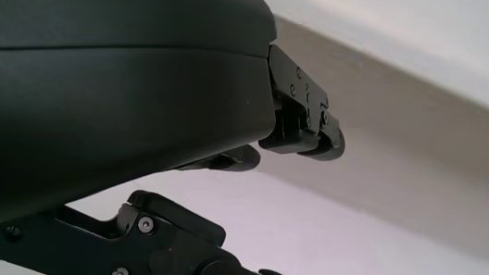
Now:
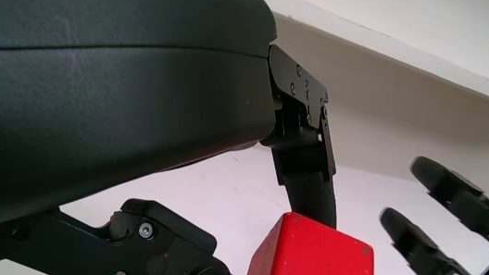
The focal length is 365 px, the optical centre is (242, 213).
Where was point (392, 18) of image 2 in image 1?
out of view
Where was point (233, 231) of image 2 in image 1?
out of view
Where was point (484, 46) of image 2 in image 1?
out of view
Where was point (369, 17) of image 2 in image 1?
out of view
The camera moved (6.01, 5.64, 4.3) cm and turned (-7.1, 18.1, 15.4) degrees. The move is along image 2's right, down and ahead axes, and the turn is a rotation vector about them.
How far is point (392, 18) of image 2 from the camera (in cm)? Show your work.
Same point in image 1: out of view, so can't triangulate
Depth ≈ 54.6 cm
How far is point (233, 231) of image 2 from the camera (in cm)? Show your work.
Same point in image 1: out of view, so can't triangulate
Depth ≈ 36.9 cm
